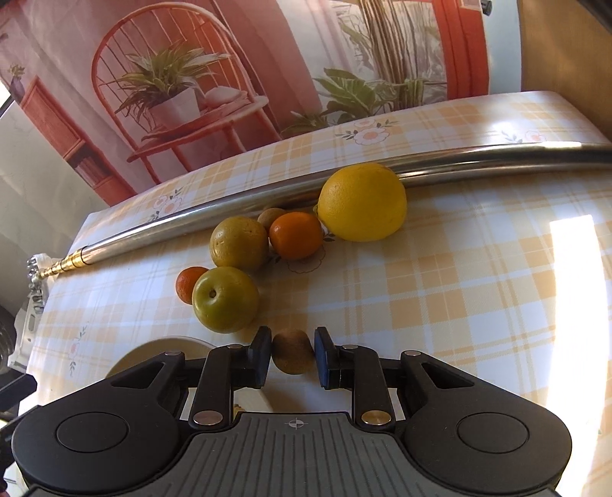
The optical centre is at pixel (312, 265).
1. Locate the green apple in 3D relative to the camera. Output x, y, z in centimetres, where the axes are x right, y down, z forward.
-4.4, 2.0, 18.0
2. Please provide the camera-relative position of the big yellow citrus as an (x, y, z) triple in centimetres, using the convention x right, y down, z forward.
4.4, -4.0, 17.3
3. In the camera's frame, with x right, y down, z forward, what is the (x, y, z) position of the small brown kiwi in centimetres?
0.0, 4.2, 12.8
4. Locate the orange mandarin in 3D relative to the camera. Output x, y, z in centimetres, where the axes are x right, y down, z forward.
0.2, -2.3, 20.3
